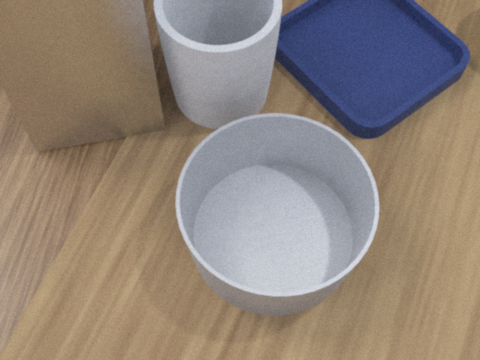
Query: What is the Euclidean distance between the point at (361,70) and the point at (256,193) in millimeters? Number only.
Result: 99
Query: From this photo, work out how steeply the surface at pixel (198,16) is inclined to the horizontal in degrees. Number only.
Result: 87
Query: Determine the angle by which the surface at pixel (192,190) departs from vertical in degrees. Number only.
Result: 6
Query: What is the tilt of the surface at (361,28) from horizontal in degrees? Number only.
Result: 0
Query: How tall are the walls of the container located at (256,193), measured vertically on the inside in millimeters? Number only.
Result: 40
